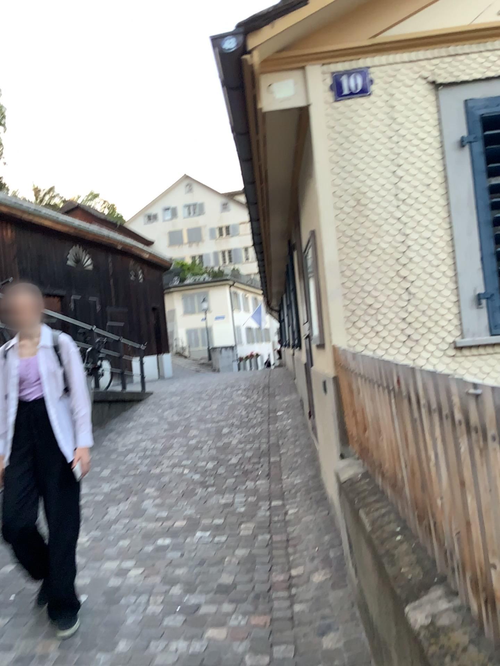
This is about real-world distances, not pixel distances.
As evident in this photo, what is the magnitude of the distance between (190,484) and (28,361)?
2557 millimetres

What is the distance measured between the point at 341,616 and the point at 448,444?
1.80 metres

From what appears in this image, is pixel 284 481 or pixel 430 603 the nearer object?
pixel 430 603

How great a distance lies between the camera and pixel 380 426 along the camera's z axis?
6.42ft

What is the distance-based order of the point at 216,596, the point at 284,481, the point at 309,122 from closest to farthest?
the point at 216,596 < the point at 309,122 < the point at 284,481

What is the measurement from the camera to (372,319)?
3027 millimetres

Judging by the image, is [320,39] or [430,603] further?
[320,39]

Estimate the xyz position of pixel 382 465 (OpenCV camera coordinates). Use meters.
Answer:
(0.49, 0.51, 2.02)

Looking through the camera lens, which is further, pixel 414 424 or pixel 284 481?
pixel 284 481

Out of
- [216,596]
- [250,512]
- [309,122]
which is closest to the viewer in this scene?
[216,596]

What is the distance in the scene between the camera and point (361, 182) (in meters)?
3.05

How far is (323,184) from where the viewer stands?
3064mm

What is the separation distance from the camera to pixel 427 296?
299 cm

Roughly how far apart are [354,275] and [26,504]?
207 centimetres

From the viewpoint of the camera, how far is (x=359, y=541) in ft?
6.58

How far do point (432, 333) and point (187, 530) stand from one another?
2204 mm

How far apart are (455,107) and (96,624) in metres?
3.28

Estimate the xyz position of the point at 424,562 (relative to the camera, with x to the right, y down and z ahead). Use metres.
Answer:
(0.50, 0.68, 1.59)

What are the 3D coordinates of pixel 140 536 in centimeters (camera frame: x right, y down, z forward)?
(-76, 148, 389)

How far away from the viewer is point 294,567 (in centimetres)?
318

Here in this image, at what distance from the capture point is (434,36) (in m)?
3.02

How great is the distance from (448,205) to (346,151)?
627 millimetres

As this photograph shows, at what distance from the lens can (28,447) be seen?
2.72 metres
